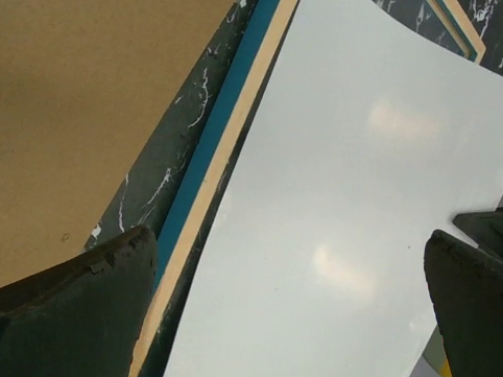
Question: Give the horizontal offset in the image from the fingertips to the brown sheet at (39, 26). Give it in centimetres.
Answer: Looks like 12.0cm to the left.

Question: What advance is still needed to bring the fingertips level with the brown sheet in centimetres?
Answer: 11.0cm more.

